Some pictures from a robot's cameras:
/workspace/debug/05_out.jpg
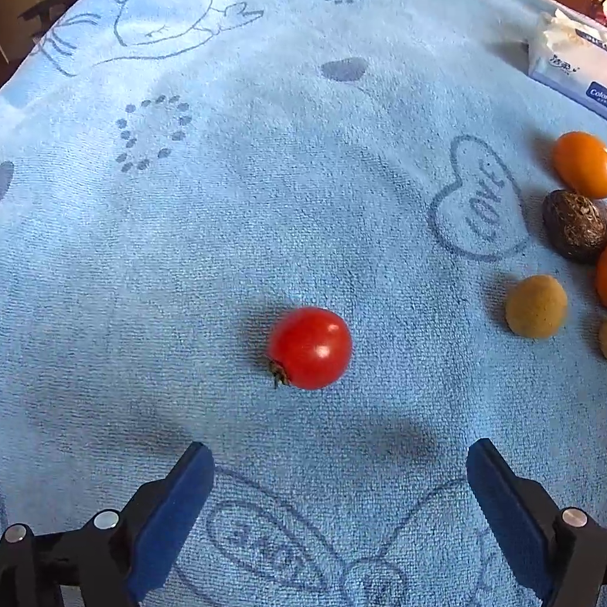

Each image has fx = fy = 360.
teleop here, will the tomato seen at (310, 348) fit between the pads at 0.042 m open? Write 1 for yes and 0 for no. 1
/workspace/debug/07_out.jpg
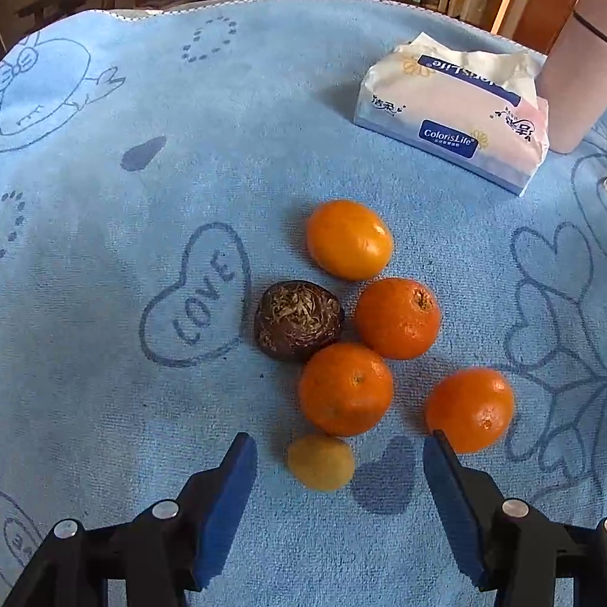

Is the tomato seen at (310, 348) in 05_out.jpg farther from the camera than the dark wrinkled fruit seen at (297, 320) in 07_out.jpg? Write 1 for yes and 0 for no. 0
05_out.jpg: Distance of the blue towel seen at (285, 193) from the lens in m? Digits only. 0.162
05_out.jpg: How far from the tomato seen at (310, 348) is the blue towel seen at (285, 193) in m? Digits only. 0.086
